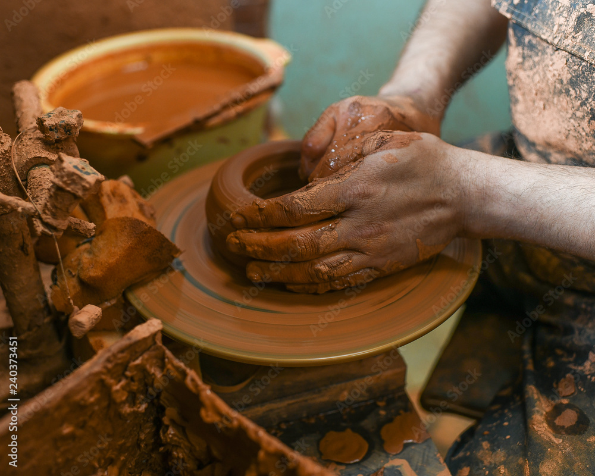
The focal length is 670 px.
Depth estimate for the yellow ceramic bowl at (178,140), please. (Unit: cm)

73 centimeters

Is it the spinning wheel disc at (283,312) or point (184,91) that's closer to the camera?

The spinning wheel disc at (283,312)

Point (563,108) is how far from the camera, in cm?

51 centimeters

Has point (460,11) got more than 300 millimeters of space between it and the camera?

Yes

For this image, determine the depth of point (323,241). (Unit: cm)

47 centimeters

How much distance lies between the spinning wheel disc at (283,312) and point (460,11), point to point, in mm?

353 millimeters

